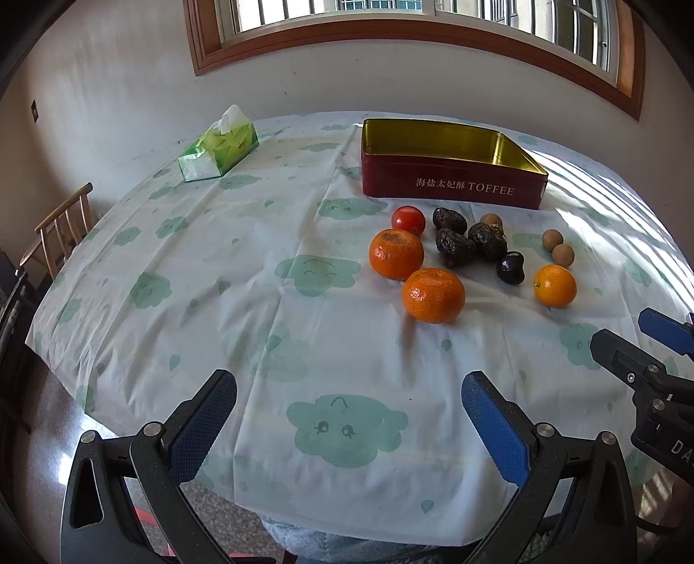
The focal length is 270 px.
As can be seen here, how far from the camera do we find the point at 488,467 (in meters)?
0.113

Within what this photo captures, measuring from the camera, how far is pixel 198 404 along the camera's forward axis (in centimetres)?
7.5

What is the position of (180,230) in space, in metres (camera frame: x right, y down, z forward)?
(-0.213, -0.079, 0.282)

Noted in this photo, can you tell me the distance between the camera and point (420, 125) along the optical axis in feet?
1.178

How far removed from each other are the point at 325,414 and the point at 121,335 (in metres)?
0.211

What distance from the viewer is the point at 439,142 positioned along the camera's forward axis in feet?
1.238

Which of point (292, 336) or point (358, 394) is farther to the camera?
point (292, 336)

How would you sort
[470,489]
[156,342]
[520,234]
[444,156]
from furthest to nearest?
[444,156], [520,234], [156,342], [470,489]

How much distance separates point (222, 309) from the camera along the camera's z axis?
199 mm

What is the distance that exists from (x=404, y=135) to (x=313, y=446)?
43.6 cm

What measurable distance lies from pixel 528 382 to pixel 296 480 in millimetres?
157

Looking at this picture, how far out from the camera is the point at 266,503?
11.1 cm

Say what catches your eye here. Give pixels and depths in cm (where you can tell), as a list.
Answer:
- wooden chair (61, 226)
- empty red toffee tin (451, 185): 26.4 cm
- green tissue pack (219, 150): 34.7 cm

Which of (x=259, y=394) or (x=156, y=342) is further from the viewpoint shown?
(x=156, y=342)

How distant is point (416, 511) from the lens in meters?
0.104

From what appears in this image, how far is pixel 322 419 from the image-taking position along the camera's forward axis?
14.3 cm

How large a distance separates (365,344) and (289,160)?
0.336 meters

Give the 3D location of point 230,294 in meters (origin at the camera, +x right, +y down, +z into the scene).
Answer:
(-0.099, 0.001, 0.208)
